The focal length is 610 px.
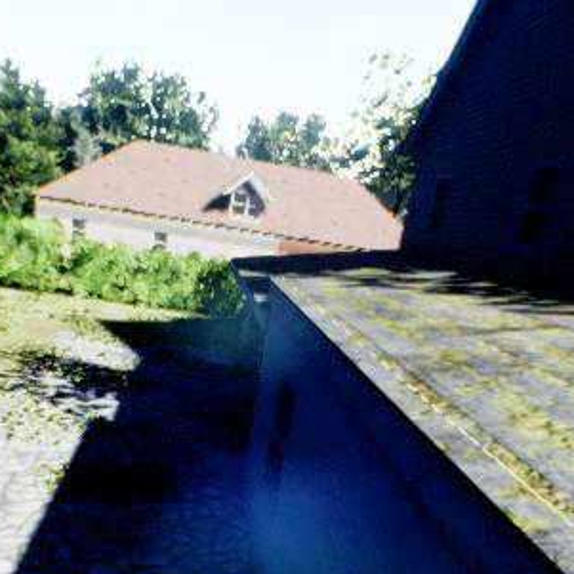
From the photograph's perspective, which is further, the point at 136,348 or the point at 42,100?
the point at 42,100

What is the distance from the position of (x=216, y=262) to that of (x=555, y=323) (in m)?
21.5

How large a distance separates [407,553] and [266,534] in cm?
430

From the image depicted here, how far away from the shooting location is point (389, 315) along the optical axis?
5.63 meters

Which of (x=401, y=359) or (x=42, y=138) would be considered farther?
(x=42, y=138)

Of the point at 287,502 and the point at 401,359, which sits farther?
the point at 287,502

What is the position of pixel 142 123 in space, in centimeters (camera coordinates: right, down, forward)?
(-1139, -1218, 5044)

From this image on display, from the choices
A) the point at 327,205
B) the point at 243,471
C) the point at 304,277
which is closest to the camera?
the point at 304,277

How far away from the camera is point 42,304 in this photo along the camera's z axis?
2250cm

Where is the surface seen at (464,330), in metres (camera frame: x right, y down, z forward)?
(1.37, 0.38, 4.86)

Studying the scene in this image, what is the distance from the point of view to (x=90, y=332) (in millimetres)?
19129

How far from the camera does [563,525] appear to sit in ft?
6.06

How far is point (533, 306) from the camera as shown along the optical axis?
232 inches

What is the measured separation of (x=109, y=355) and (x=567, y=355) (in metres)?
14.4

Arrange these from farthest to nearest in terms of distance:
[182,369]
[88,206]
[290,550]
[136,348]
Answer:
[88,206] > [136,348] > [182,369] > [290,550]

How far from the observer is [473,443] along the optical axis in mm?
2542

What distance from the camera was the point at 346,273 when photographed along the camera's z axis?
9.16 meters

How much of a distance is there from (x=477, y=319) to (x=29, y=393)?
10.2m

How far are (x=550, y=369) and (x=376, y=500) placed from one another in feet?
4.23

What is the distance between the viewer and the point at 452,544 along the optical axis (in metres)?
2.52

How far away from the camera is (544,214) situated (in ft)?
41.1

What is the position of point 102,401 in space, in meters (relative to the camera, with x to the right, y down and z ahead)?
(-4.00, 2.49, 12.74)

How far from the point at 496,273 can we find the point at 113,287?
19.2 meters
